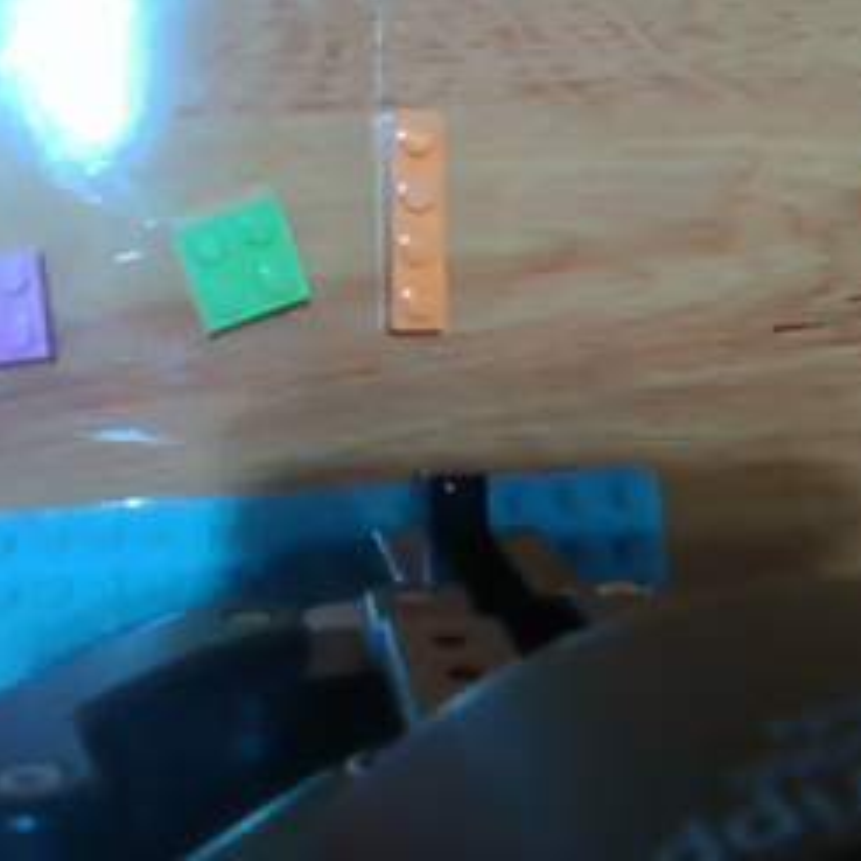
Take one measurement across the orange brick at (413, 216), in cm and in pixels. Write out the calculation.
True span ≈ 3.2 cm
Edge pixels: (411, 113), (416, 330)
Span in the image = √((416 − 411)² + (330 − 113)²) = 217 px
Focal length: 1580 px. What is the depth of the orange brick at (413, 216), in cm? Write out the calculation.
Distance from the camera = focal length × true span ÷ span in the image = 1580 × 3.2 ÷ 217 = 23.3 cm
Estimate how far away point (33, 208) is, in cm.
23.9
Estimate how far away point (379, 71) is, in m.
0.240
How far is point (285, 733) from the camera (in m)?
0.136
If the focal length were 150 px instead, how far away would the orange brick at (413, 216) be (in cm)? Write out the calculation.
Distance from the camera = focal length × true span ÷ span in the image = 150 × 3.2 ÷ 217 = 2.2 cm
